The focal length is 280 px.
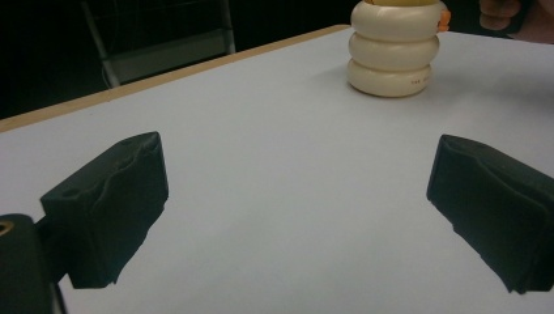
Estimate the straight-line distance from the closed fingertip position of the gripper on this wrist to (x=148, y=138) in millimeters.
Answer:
56

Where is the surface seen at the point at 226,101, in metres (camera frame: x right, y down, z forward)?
(-0.065, -0.072, 0.365)

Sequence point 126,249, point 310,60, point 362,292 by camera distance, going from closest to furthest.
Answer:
point 126,249 < point 362,292 < point 310,60

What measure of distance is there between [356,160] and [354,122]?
0.069 m

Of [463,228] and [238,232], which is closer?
[463,228]

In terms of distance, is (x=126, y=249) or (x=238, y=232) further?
(x=238, y=232)

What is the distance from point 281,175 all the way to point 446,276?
0.438 ft

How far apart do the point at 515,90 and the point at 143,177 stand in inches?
17.43

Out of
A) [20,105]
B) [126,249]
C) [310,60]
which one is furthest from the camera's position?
[20,105]

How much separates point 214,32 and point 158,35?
13.88 inches

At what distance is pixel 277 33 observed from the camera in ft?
6.632

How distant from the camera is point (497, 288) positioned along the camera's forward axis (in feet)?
0.509

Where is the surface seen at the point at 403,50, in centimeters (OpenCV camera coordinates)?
(13.7, -11.6, 30.7)

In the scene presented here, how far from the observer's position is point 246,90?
387 mm

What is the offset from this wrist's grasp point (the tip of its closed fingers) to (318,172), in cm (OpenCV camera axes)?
(2.5, 1.1, 13.2)

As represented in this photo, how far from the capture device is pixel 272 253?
0.592 ft

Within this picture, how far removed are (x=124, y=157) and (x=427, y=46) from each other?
335 millimetres

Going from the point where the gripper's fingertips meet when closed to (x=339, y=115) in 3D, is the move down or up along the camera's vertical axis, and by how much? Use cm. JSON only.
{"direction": "up", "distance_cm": 4.9}

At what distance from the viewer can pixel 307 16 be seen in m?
2.052

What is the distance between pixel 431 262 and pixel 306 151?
0.137 m

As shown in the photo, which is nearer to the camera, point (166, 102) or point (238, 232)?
point (238, 232)

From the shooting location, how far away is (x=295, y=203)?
0.215 meters

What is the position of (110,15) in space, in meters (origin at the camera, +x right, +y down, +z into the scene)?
(-0.887, -0.756, 1.496)

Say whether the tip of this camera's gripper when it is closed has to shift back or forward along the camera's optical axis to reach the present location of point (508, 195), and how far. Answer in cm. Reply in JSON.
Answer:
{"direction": "back", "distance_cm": 5.0}

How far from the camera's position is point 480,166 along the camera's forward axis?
0.068 metres

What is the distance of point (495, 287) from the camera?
0.512ft

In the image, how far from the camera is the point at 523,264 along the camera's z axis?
6.1 centimetres
